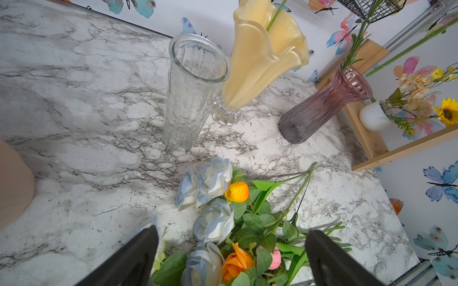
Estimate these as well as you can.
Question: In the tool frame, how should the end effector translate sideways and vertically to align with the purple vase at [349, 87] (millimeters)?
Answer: Move 236 mm to the right and 40 mm up.

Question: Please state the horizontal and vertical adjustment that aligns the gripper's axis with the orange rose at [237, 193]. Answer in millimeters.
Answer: Aligning the claw with the orange rose at [237, 193] in the end effector's frame takes 10 mm to the right and 88 mm down.

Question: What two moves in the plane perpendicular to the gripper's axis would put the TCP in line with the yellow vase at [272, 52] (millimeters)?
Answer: The in-plane displacement from the gripper axis to the yellow vase at [272, 52] amounts to 59 mm to the right and 96 mm up.

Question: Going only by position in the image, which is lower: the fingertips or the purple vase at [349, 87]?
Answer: In the image, the fingertips appear lower than the purple vase at [349, 87].

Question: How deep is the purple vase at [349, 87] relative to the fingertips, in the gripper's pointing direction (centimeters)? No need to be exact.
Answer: The purple vase at [349, 87]: 27 cm.

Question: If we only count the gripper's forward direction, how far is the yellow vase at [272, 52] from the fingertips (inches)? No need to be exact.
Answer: 8 in forward.

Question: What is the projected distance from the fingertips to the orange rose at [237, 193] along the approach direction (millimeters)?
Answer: Looks like 131 mm.

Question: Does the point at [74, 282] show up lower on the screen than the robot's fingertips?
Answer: Yes.

